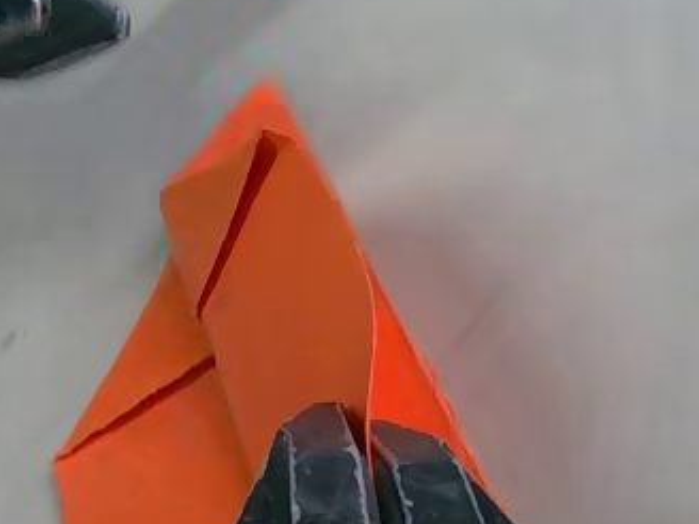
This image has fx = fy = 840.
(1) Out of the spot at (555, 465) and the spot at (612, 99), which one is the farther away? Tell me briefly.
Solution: The spot at (612, 99) is further away.
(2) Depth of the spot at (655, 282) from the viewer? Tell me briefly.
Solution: Approximately 12.4 centimetres.
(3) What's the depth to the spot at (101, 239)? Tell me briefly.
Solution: I'd estimate 20.6 centimetres.
